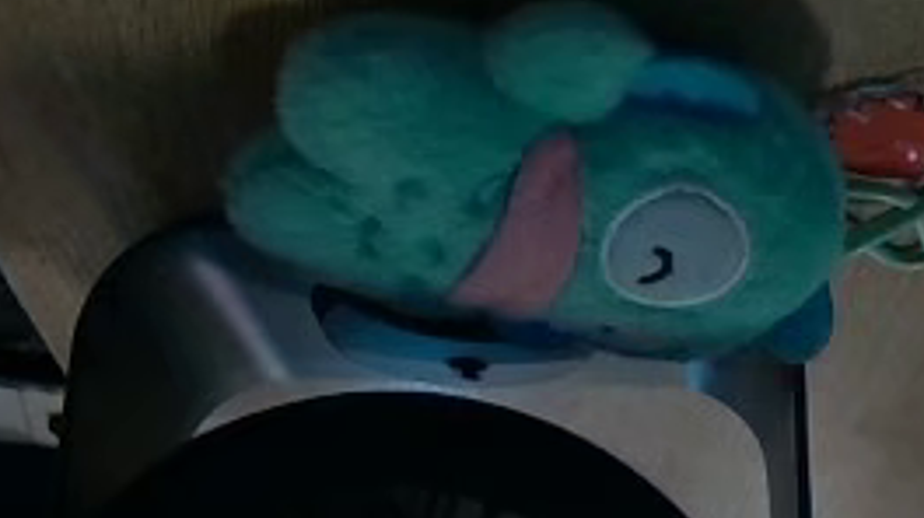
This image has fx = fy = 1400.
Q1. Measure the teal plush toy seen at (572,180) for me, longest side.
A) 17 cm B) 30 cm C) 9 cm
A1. C)

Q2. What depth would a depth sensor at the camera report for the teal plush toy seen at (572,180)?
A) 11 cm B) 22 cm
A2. B)

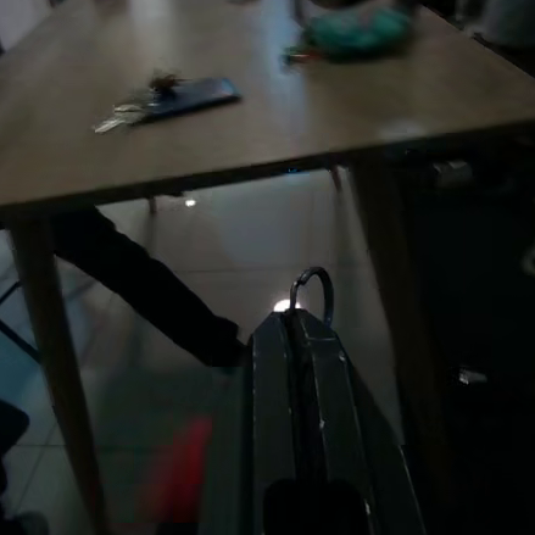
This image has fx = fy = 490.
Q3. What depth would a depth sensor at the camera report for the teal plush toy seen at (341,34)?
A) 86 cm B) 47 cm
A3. B)

